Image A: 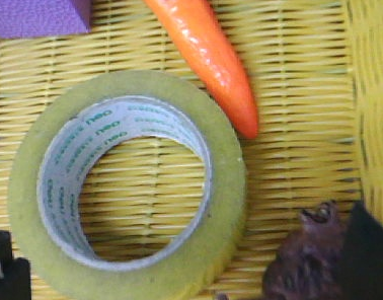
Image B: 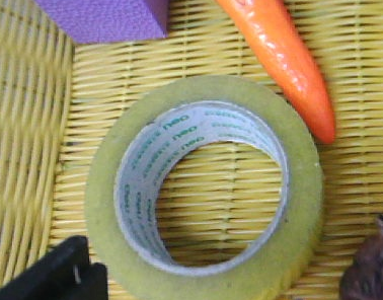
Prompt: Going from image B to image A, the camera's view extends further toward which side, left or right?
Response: right

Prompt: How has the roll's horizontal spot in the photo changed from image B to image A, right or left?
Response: left

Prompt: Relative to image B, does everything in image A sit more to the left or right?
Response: left

